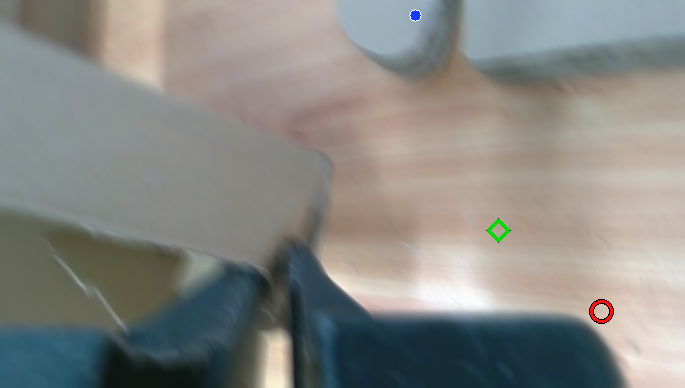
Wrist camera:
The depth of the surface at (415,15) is 195 millimetres.
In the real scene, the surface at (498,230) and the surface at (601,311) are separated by 44 millimetres, point to point.
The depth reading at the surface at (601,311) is 174 millimetres.
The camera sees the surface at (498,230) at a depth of 194 millimetres.
